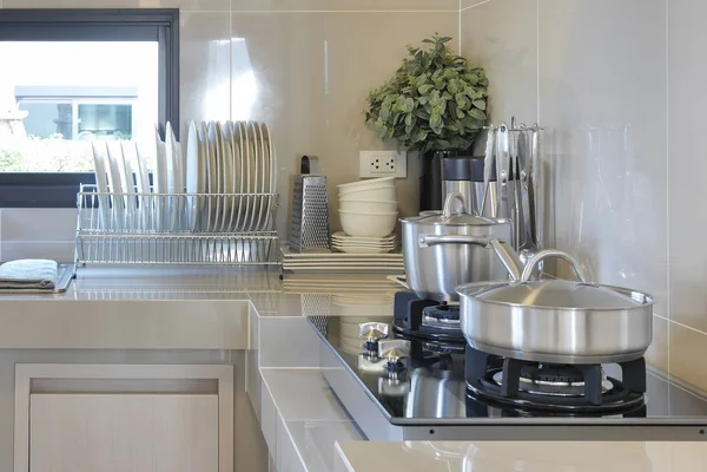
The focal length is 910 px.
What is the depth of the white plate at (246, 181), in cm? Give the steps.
Opposite edges: (246, 122), (246, 228)
True span ≈ 25.4 cm
Apparent span = 228 - 122 = 106 px
Depth = focal length * true span / apparent span = 910 * 25.4 / 106 = 218.1 cm
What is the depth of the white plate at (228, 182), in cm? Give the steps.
Opposite edges: (228, 120), (230, 231)
True span ≈ 26.4 cm
Apparent span = sqrt((230 - 228)^2 + (231 - 120)^2) = 111 px
Depth = focal length * true span / apparent span = 910 * 26.4 / 111 = 216.4 cm
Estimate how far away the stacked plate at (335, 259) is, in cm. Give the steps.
Opposite edges: (281, 260), (404, 262)
True span ≈ 28.6 cm
Apparent span = sqrt((404 - 281)^2 + (262 - 260)^2) = 123 px
Depth = focal length * true span / apparent span = 910 * 28.6 / 123 = 211.6 cm
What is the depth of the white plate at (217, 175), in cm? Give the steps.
Opposite edges: (217, 122), (217, 229)
True span ≈ 25.1 cm
Apparent span = 229 - 122 = 107 px
Depth = focal length * true span / apparent span = 910 * 25.1 / 107 = 213.5 cm
